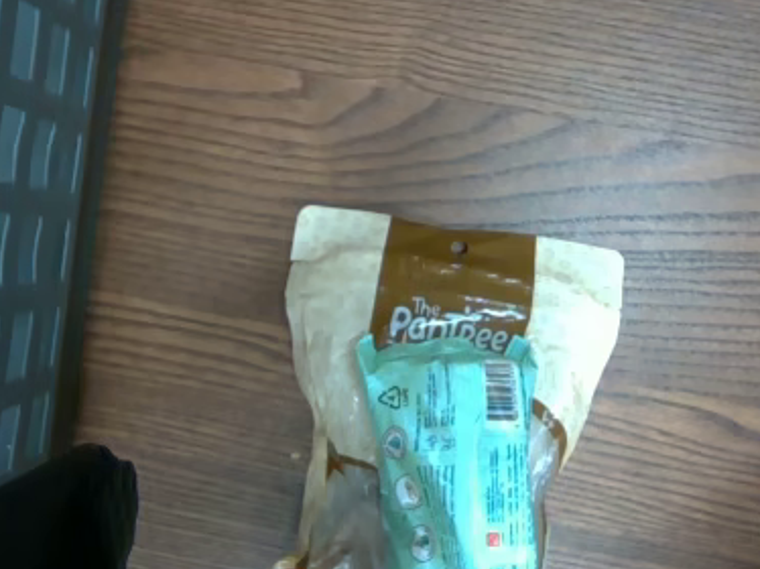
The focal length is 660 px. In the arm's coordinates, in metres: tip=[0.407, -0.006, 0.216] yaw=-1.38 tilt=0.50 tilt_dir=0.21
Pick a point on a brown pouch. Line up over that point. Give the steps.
Brown pouch: at (399, 281)
Where the gripper would land: (443, 350)
Gap right in the image ≈ -0.020 m
Gap up in the image ≈ 0.028 m
Image right, in the arm's axes = (cos(yaw), sin(yaw)) = (cos(-1.38), sin(-1.38)) = (0.190, -0.982)
Image up, in the arm's axes = (-sin(yaw), cos(yaw)) = (0.982, 0.190)
Move = gap right * image right + gap up * image up = -0.020 * (0.190, -0.982) + 0.028 * (0.982, 0.190) = (0.024, 0.025) m
New position = tip + move = (0.407, -0.006) + (0.024, 0.025) = (0.431, 0.019) m
Distance to move = sqrt(0.024^2 + 0.025^2) = 0.035 m
Lined up before moving (within 0.02 m)? 0.035 >= 0.02, so no
